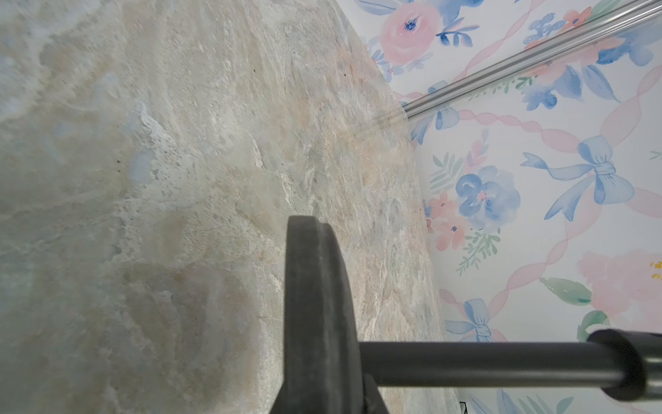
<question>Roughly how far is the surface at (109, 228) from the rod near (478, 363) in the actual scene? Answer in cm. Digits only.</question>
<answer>16.6</answer>
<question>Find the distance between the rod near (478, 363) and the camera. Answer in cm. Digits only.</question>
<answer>11.0</answer>
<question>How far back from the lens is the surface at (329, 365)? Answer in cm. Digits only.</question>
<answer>6.4</answer>
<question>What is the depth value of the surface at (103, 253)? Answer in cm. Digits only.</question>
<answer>12.1</answer>
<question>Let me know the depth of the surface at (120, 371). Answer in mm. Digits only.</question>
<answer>115</answer>
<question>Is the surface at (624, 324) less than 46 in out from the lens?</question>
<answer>yep</answer>
